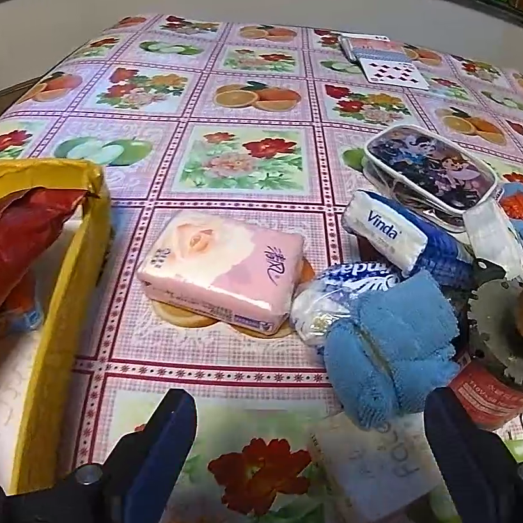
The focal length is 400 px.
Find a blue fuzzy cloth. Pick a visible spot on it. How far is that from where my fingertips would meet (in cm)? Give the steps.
Where the fingertips would meet: pixel (308, 393), depth ≈ 13.1 cm
Blue fuzzy cloth: pixel (390, 344), depth ≈ 14.4 cm
Ahead = object depth − fingertip depth = 14.4 − 13.1 = 1.3 cm
Right of the fingertips ≈ 3.0 cm
Down from the fingertips ≈ -1.5 cm
Distance = √(ahead² + right² + down²) = √(1.3² + 3.0² + (-1.5)²) = 3.6 cm
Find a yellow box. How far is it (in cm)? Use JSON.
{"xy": [64, 332], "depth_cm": 15.0}
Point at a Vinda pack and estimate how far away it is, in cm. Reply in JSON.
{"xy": [387, 233], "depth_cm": 18.2}
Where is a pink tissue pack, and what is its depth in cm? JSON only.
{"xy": [227, 271], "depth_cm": 18.9}
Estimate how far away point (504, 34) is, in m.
1.09
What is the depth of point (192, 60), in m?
0.41
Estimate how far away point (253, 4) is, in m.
1.02
